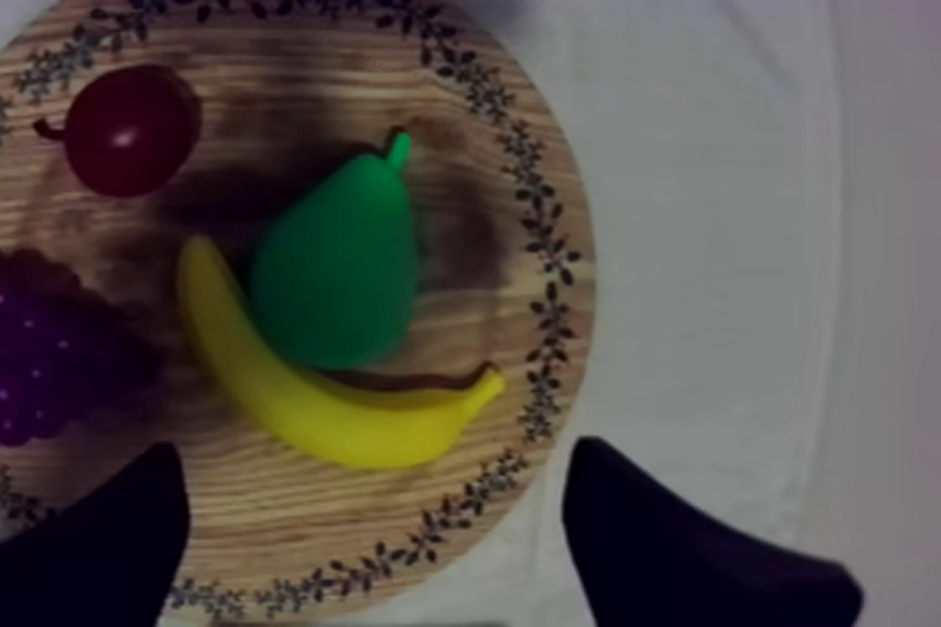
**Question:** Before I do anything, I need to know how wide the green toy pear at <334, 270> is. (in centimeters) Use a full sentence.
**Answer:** For the green toy pear at <334, 270>, the width is 6.1 centimeters.

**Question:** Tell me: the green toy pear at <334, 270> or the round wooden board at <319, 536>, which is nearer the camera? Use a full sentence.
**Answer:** Of the green toy pear at <334, 270> and the round wooden board at <319, 536>, the one in front from the camera's view is the green toy pear.

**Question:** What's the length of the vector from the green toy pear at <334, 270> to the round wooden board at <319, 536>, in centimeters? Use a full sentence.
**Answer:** The Euclidean distance from the green toy pear at <334, 270> to the round wooden board at <319, 536> measures 14.2 centimeters.

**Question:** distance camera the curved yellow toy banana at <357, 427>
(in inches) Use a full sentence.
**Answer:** The camera is separated from the curved yellow toy banana at <357, 427> by 10.4 inches.

